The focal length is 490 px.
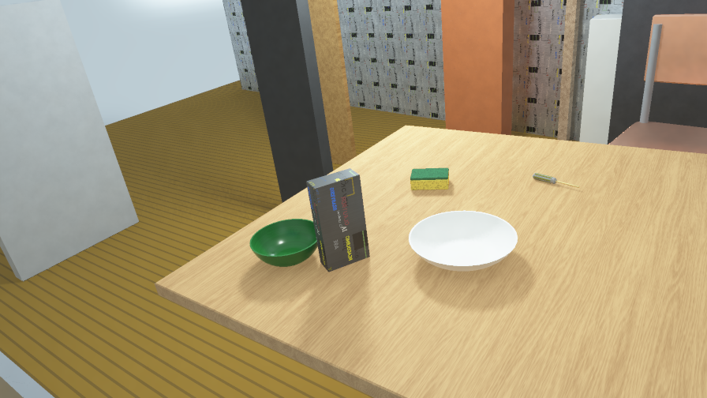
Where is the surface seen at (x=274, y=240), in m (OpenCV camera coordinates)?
(-0.162, 0.085, 0.999)

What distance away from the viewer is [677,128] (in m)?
1.786

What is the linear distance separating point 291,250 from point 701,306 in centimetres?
69.1

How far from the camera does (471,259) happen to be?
2.891 ft

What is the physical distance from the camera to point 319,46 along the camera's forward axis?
2.795 metres

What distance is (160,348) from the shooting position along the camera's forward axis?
173.8cm

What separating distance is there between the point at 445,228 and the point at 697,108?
5.537ft

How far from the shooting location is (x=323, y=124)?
7.182ft

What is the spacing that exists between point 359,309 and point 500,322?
22.2 cm

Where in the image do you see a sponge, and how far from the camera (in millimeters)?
(429, 178), 1151 millimeters

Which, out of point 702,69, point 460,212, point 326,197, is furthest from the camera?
point 702,69

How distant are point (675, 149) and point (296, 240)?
1364mm

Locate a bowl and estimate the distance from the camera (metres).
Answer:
(285,242), 1.003 metres

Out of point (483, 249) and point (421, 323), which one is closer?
point (421, 323)

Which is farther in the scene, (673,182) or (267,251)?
(673,182)

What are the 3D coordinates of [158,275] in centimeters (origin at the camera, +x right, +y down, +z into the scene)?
(-87.1, 34.3, 217.5)

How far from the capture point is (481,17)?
2659 millimetres

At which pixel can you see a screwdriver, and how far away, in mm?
[549, 179], 1113 mm

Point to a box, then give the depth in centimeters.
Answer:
(338,219), 87.4 centimeters

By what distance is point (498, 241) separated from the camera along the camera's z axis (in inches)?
35.64

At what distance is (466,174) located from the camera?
122.0cm
